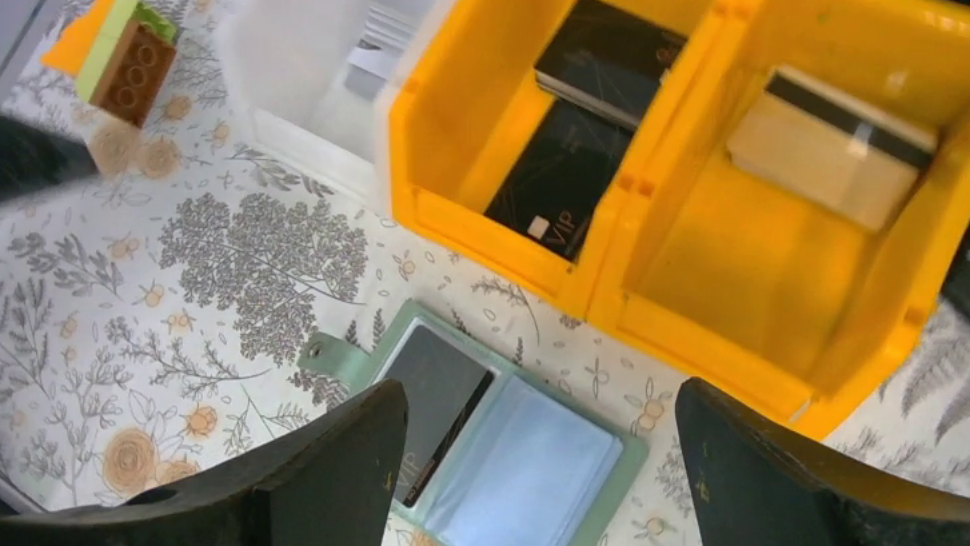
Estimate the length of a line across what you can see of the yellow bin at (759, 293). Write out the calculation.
Physical span: about 11.9 cm
Edges: (678, 110), (955, 248)
Apparent span = sqrt((955 - 678)^2 + (248 - 110)^2) = 309 px
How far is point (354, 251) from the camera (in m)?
0.353
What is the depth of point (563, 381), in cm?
31.3
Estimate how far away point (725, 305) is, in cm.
30.1
